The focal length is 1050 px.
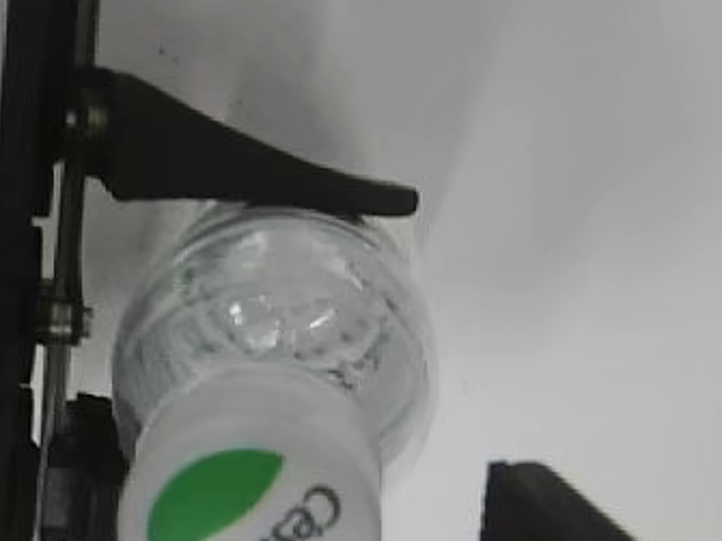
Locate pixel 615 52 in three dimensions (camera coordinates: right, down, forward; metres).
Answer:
(0.063, -0.054, 0.276)

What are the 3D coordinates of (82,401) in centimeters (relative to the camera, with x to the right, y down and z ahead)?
(-6.6, 3.1, 24.5)

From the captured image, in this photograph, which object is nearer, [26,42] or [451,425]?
[26,42]

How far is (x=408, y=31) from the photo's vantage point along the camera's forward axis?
274 millimetres

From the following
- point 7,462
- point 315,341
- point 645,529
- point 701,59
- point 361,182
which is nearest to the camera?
point 315,341

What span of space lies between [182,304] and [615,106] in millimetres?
143

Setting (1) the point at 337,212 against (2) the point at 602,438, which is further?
(2) the point at 602,438

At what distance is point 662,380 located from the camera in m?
0.294

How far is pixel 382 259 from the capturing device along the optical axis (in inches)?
7.81

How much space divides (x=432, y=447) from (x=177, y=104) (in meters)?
0.137

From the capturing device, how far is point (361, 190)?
22.4 centimetres

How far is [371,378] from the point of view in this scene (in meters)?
0.184

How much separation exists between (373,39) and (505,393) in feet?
0.332

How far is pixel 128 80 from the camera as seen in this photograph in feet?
0.651

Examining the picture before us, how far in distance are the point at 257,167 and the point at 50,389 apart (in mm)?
65

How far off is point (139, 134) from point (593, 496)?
0.173 m

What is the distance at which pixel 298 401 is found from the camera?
4.97 inches

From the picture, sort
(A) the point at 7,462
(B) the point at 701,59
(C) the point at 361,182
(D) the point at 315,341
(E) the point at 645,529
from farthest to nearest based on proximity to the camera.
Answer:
(E) the point at 645,529, (B) the point at 701,59, (C) the point at 361,182, (A) the point at 7,462, (D) the point at 315,341

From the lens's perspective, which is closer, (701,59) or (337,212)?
(337,212)

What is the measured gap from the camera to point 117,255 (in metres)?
0.284

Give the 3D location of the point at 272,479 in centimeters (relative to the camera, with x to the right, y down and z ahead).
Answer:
(-1.0, 2.4, 11.9)

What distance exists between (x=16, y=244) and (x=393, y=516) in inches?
6.03

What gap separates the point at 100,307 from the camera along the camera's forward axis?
28.7 centimetres
